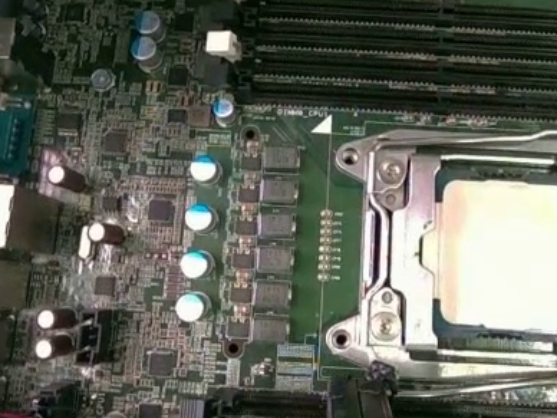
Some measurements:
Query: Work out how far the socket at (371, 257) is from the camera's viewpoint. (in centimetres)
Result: 17.1 cm
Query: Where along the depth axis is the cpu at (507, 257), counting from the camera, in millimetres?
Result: 165 mm
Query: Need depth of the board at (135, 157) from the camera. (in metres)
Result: 0.185 m
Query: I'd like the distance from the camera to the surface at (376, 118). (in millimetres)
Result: 181 mm
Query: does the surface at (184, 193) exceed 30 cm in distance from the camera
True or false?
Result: false
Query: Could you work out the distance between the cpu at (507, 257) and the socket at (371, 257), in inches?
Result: 1.6 in
